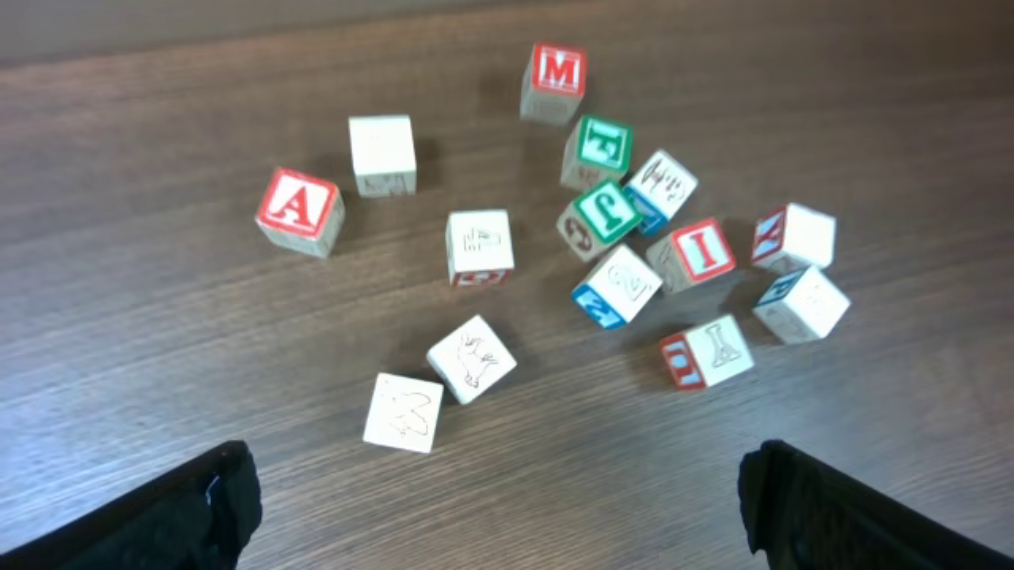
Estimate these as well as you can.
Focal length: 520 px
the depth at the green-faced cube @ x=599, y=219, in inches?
10.5
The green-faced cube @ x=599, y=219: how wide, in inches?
1.5
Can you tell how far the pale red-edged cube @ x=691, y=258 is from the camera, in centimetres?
27.0
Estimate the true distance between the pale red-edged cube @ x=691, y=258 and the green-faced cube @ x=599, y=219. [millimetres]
53
